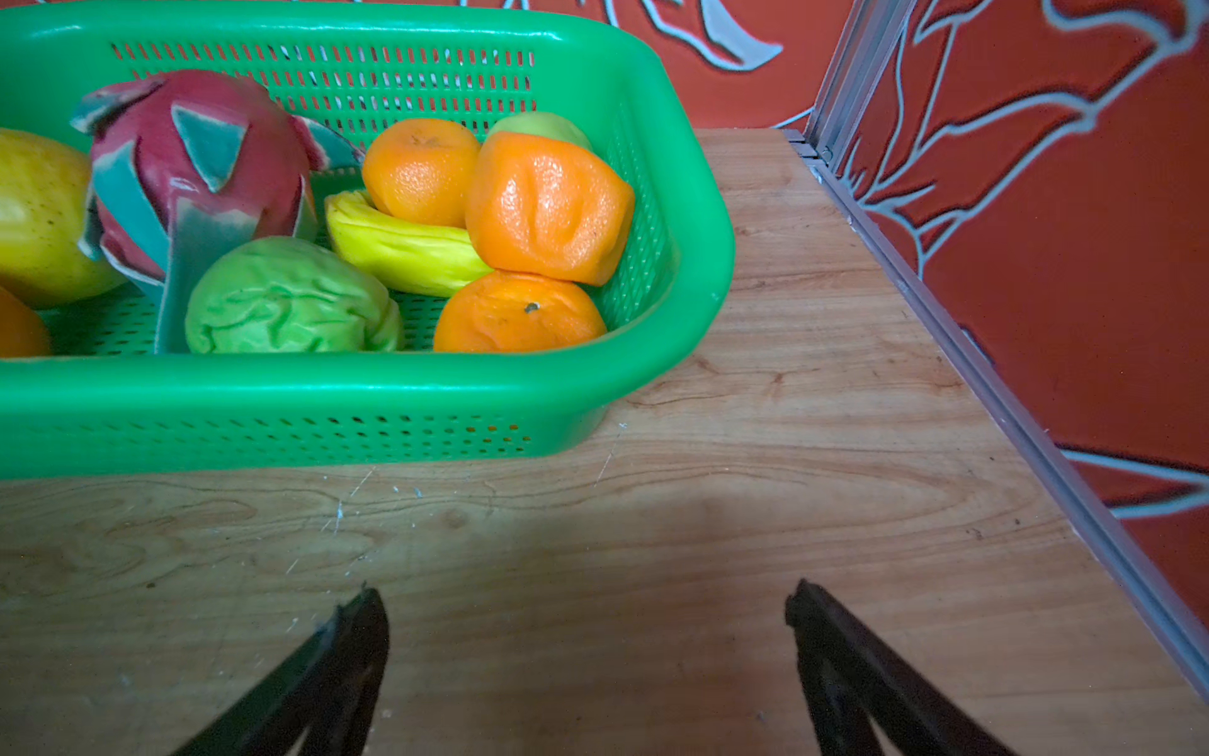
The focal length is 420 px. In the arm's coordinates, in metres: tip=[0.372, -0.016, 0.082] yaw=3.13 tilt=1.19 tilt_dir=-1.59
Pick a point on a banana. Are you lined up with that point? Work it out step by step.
Banana: pixel (398, 253)
Where the gripper would land if lowered vertically: (591, 668)
Gap right in the image ≈ -0.103 m
Gap up in the image ≈ 0.164 m
Image right, in the arm's axes = (cos(yaw), sin(yaw)) = (cos(3.13), sin(3.13)) = (-1.000, 0.012)
Image up, in the arm's axes = (-sin(yaw), cos(yaw)) = (-0.012, -1.000)
Move = gap right * image right + gap up * image up = -0.103 * (-1.000, 0.012) + 0.164 * (-0.012, -1.000) = (0.101, -0.165) m
Goal = tip + move = (0.372, -0.016) + (0.101, -0.165) = (0.473, -0.181) m
Length of the move = sqrt(0.101^2 + (-0.165)^2) = 0.193 m
Lined up (within 0.02 m)? 0.193 >= 0.02, so no
